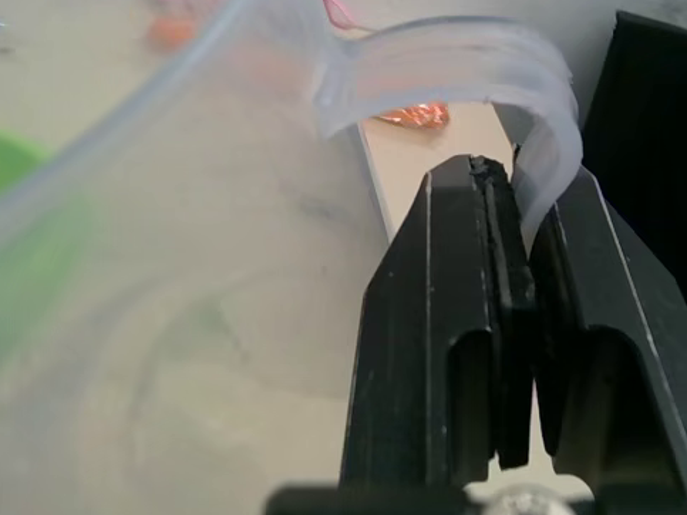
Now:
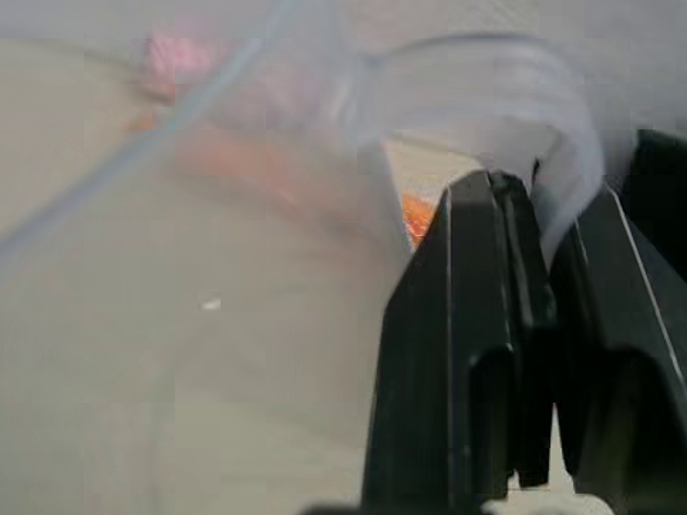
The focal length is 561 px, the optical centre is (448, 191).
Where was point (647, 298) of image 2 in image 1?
on the gripper
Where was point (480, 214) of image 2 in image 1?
on the gripper
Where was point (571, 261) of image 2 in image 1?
on the gripper
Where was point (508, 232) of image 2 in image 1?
on the gripper
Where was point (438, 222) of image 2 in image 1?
on the gripper
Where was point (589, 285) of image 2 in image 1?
on the gripper
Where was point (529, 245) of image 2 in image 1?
on the gripper
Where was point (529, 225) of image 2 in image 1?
on the gripper
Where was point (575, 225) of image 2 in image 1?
on the gripper
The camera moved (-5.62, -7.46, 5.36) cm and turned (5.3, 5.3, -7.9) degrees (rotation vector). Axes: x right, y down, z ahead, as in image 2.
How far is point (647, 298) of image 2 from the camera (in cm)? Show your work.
In image 1: it moves with the camera, so can't triangulate
Depth: about 6.2 cm
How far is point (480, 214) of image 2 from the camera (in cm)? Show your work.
In image 1: it moves with the camera, so can't triangulate
Depth: about 7.0 cm
